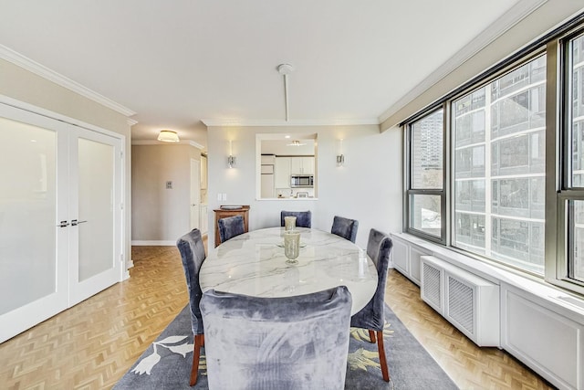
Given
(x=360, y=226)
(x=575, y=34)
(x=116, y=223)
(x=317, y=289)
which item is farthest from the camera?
(x=360, y=226)

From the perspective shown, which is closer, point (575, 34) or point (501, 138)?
point (575, 34)

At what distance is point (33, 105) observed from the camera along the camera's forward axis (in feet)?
7.99

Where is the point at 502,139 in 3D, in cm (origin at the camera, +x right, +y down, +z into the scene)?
(192, -51, 221)

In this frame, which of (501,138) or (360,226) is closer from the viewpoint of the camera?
(501,138)

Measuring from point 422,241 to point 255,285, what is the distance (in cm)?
286

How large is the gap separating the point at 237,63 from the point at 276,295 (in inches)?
86.4

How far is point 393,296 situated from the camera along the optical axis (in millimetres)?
3031

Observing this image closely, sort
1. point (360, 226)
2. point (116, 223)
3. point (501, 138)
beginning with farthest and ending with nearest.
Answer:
point (360, 226) → point (116, 223) → point (501, 138)

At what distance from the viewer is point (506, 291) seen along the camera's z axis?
1.90 metres

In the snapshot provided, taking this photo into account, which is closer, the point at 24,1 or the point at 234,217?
the point at 24,1

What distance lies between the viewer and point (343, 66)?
8.07 ft

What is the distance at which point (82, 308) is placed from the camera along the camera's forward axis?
2.81m

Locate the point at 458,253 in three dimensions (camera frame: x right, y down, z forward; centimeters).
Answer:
(182, 64, 265)

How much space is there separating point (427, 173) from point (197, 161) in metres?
5.40

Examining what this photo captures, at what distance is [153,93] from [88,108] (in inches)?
33.6

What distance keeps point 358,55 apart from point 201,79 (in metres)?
1.71

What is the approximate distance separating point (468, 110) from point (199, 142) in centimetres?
562

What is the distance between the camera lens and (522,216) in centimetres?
200

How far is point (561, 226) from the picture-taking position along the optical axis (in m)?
1.65

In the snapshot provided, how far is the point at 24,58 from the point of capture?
2.28 m

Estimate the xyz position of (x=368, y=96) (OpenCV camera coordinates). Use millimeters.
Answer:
(1035, -1338, 3287)

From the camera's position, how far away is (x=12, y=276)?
89.3 inches
